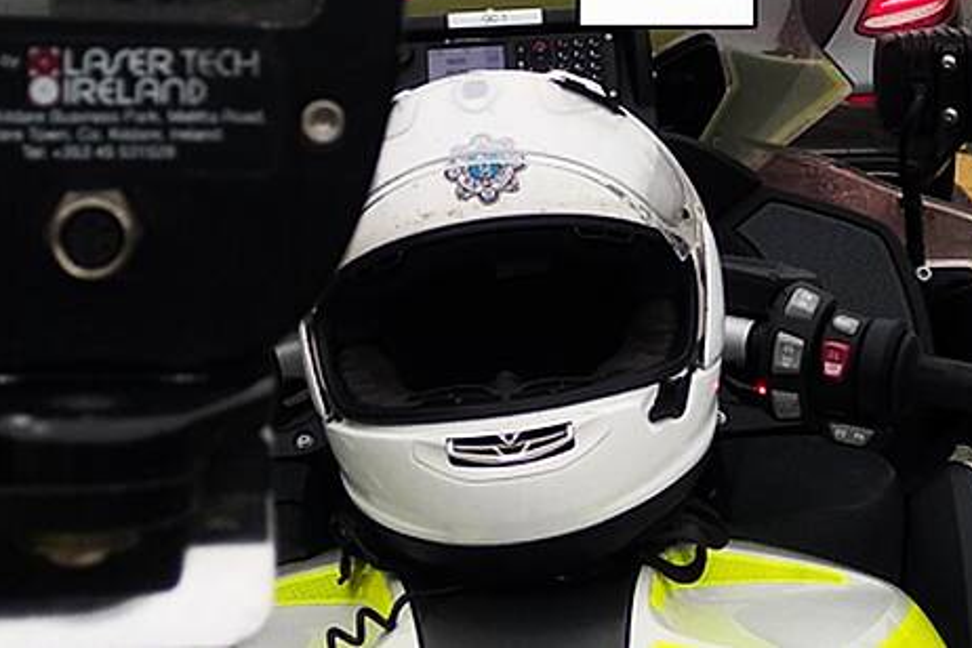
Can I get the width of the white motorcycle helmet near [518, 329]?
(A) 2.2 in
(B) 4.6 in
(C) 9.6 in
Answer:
(C) 9.6 in
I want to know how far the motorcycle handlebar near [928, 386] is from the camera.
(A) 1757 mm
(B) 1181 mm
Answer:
(A) 1757 mm
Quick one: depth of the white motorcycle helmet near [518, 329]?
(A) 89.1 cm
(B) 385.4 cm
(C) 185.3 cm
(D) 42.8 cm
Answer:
(C) 185.3 cm
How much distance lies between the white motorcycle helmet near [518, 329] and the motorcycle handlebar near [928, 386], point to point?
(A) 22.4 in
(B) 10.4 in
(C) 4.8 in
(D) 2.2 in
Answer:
(B) 10.4 in
